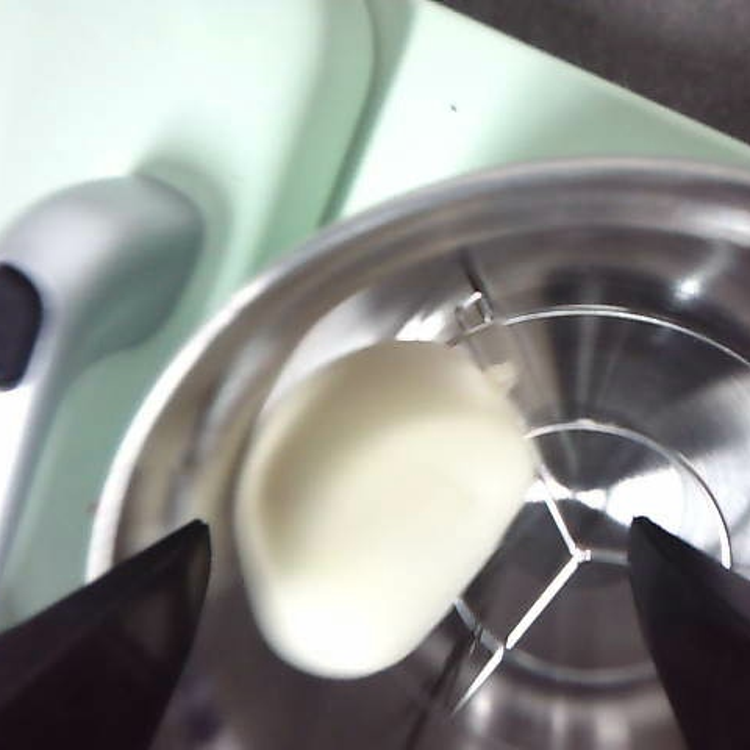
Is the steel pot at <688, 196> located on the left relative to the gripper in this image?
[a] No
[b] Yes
a
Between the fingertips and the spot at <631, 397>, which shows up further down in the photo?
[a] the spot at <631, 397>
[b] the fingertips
b
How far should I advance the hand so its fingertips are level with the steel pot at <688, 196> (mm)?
16 mm
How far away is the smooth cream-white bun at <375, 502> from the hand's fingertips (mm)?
11 mm
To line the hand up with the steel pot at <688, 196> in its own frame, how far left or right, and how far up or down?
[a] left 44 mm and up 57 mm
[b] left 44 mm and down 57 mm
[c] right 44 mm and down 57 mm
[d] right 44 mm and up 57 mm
d
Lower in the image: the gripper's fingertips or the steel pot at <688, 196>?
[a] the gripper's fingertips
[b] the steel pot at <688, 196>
a
